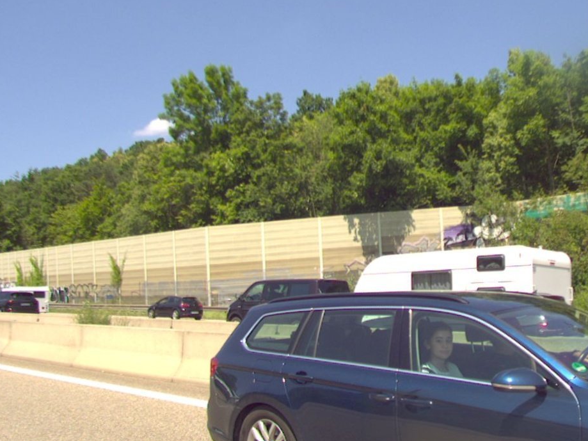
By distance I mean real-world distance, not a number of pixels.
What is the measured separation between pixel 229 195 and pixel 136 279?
10.9 metres

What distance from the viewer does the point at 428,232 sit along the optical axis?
1596 inches

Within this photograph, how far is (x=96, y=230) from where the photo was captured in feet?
246

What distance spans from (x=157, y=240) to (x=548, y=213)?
92.9 ft

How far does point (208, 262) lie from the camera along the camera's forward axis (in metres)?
44.6

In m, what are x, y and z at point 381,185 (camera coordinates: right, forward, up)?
(5.59, 40.60, 2.14)

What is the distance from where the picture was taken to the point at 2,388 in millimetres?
10375

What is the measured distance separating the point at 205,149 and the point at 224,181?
16.6 feet

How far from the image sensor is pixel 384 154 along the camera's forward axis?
39.7 m

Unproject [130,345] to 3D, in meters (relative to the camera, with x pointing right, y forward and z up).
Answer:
(-2.87, 11.52, -2.17)

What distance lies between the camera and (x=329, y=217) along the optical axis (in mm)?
44884

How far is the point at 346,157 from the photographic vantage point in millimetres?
40873

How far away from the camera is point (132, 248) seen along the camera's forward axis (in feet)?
170

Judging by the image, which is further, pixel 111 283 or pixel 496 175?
pixel 111 283

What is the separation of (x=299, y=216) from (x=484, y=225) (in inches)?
577

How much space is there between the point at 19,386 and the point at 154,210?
144 ft

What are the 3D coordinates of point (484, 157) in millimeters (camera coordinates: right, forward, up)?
(12413, 41133, 4038)

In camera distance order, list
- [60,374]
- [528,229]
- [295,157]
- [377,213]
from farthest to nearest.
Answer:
[295,157] → [377,213] → [528,229] → [60,374]

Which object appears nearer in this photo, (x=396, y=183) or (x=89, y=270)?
(x=396, y=183)

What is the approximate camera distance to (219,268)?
44.4 m

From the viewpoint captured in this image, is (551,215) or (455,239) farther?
(455,239)

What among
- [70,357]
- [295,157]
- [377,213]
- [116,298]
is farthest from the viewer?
[116,298]

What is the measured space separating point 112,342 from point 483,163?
33606 millimetres
